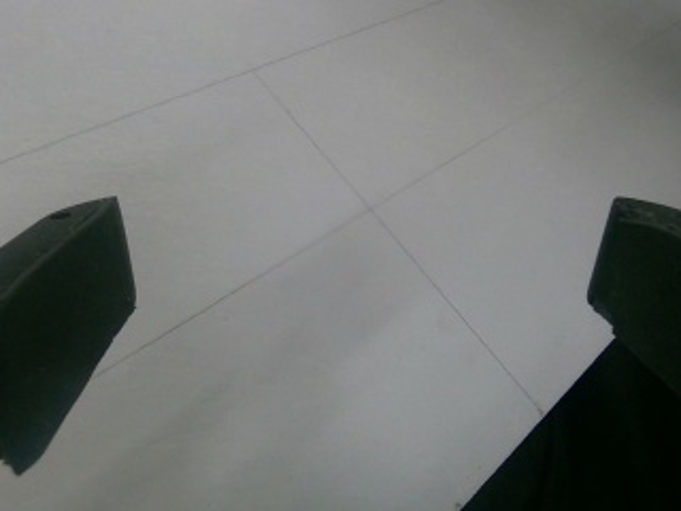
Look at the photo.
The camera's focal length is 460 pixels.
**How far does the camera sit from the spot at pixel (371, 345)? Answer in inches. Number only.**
7

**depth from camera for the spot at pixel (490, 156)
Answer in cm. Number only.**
24

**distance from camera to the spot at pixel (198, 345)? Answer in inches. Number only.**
6

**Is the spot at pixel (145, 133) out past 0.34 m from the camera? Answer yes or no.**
no

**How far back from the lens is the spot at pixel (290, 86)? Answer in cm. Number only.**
23

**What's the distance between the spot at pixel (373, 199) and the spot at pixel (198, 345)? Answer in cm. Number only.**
10

